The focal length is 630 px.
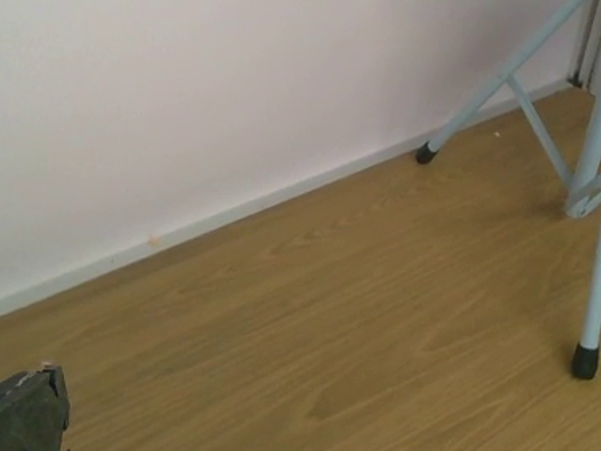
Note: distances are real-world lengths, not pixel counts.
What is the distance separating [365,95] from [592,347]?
1.152 ft

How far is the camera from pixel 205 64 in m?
0.558

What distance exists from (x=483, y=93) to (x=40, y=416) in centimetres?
57.1

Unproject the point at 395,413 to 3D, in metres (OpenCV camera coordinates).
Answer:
(0.071, 0.139, 0.473)

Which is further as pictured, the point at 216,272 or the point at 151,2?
the point at 216,272

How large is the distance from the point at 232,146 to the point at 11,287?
236mm

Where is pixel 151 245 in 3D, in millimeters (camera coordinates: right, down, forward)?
(-144, 18, 625)

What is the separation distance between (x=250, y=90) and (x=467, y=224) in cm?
25.3

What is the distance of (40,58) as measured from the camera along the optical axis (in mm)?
481

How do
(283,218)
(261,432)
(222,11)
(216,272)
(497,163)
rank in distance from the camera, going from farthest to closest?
(497,163), (283,218), (216,272), (222,11), (261,432)

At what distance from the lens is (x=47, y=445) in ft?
0.313

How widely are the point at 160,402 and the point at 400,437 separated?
0.593ft

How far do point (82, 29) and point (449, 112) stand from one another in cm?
46.0

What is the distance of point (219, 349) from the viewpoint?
0.525 meters

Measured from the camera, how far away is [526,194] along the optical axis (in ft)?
2.153

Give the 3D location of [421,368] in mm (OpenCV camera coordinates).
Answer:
(96, 113, 501)

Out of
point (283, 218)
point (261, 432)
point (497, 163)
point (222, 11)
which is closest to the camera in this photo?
point (261, 432)

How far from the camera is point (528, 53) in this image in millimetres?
541

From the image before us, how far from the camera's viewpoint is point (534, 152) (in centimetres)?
71.4

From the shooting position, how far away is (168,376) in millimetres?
507

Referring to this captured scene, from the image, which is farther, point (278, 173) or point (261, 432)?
point (278, 173)

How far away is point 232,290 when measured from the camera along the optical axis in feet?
1.877

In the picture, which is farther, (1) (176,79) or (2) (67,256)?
(2) (67,256)
